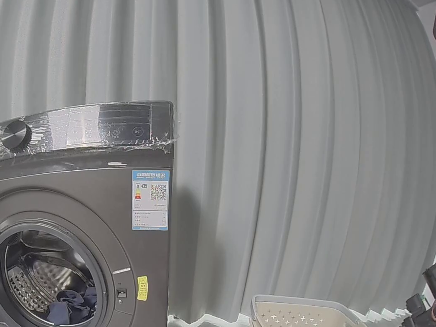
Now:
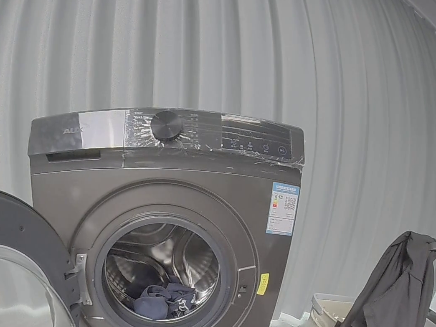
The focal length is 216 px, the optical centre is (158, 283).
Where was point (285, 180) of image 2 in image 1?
[148, 165]
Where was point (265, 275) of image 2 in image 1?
[142, 278]
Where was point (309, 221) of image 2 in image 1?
[264, 214]
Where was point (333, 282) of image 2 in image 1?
[298, 281]
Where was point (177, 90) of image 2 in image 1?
[105, 88]
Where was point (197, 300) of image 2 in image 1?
hidden
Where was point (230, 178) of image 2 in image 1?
[82, 175]
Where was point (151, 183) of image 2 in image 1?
[14, 192]
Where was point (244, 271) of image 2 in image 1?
[119, 274]
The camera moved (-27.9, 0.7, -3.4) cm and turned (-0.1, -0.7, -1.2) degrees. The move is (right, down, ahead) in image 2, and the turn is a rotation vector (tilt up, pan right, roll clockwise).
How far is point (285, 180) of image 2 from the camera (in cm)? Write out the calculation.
Same point in image 1: (148, 165)
Lens distortion: too large to triangulate
Depth by eye ≈ 39.3 cm
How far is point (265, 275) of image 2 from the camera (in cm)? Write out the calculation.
Same point in image 1: (142, 278)
Lens distortion: too large to triangulate
Depth by eye ≈ 48.1 cm
